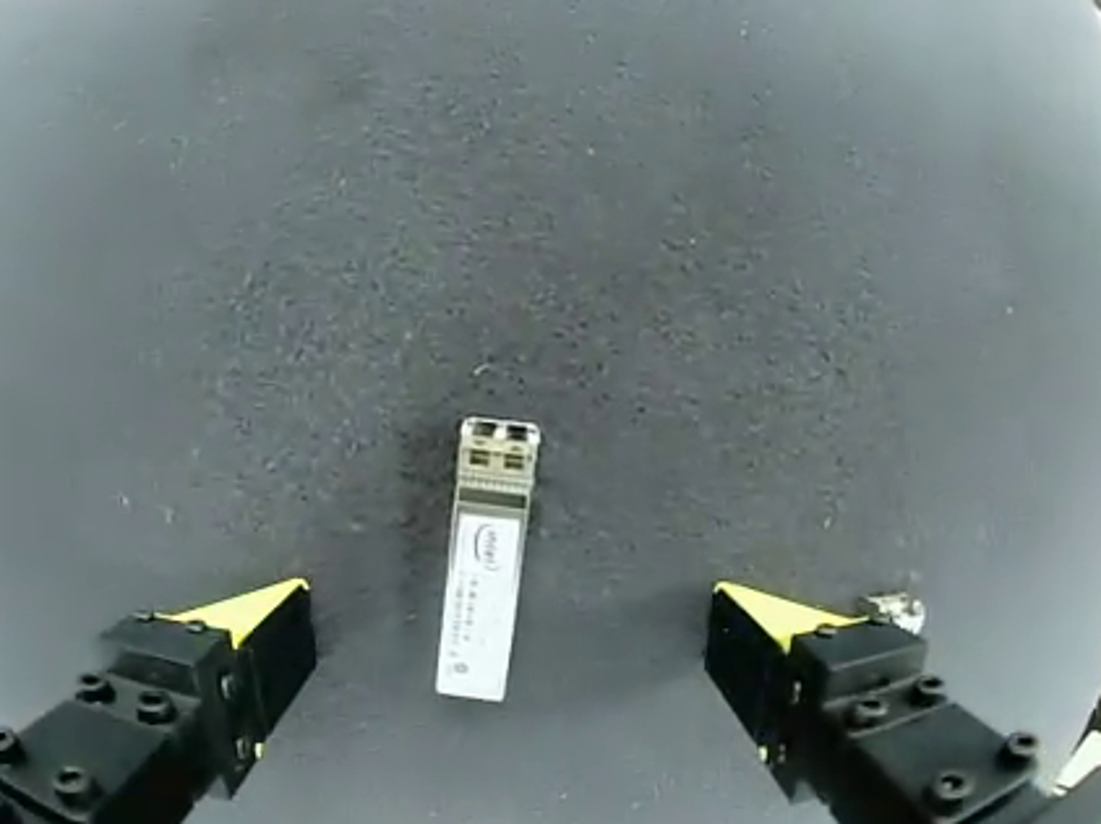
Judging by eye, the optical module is 9 centimetres from the camera.
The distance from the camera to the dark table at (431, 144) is 11 centimetres.
